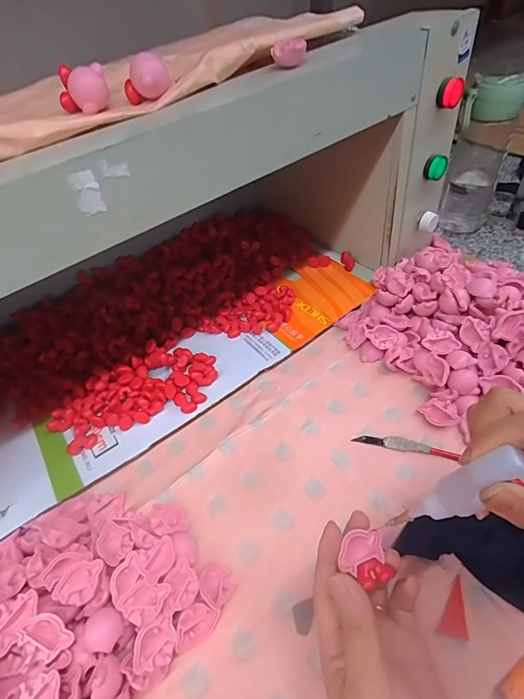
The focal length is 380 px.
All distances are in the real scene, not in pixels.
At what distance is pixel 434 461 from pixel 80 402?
1.234 feet

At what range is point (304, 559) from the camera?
31.8cm

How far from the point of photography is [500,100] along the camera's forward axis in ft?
1.515

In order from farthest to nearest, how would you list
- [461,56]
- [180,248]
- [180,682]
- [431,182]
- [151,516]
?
[180,248] → [431,182] → [461,56] → [151,516] → [180,682]

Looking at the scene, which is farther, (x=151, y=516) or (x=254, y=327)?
(x=254, y=327)

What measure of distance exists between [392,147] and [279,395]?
30.1 centimetres

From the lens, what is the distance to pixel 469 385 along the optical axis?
0.382m

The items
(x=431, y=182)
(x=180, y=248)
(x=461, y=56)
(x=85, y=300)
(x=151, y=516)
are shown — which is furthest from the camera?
(x=180, y=248)

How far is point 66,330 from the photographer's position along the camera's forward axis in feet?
1.597

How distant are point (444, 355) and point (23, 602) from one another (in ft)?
1.387

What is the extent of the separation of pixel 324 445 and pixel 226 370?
144 millimetres

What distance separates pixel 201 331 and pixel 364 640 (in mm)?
369

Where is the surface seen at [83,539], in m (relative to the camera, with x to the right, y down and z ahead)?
(-0.155, 0.165, 0.329)

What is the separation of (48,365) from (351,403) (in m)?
0.372

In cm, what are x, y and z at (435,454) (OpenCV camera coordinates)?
(16.6, 10.0, 36.0)

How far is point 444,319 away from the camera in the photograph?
0.421m

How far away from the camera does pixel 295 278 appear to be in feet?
1.813

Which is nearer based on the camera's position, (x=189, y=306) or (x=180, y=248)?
(x=189, y=306)

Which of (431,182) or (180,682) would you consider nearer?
(180,682)

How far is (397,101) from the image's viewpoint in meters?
0.363

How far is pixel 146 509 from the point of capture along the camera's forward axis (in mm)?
356

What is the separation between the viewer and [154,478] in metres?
0.380

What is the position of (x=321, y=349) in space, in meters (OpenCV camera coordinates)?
(0.073, 0.000, 0.466)
